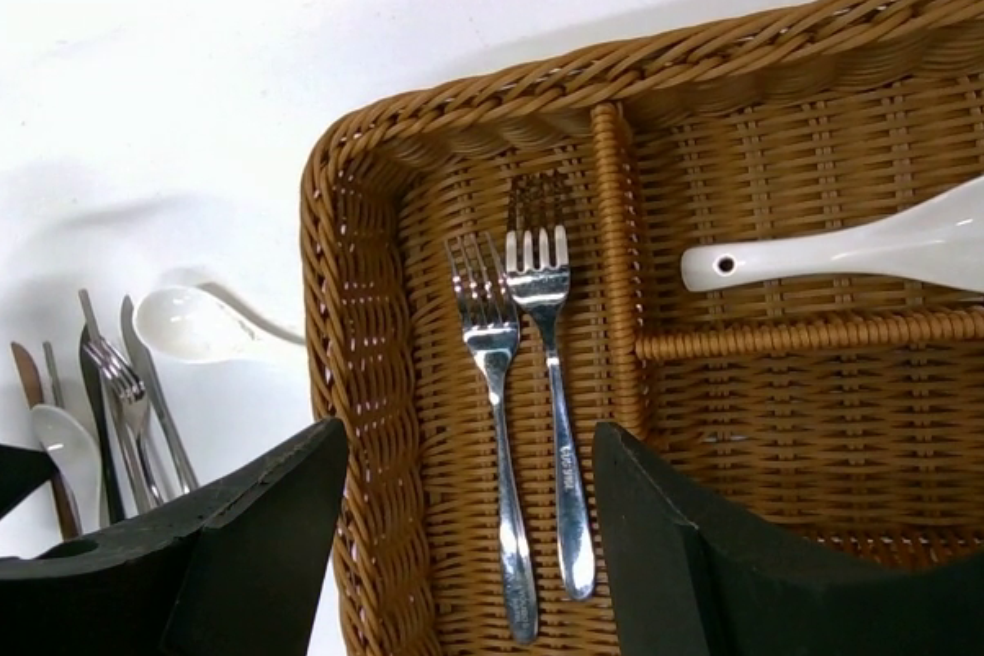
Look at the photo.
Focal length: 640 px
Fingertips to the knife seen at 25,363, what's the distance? 15.6 inches
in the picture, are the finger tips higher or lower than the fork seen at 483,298 lower
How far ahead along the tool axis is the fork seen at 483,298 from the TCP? 4.8 inches
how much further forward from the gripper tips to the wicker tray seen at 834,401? 2.6 inches
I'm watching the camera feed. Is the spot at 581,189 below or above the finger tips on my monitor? above
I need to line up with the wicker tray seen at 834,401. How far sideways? right: 5.6 inches
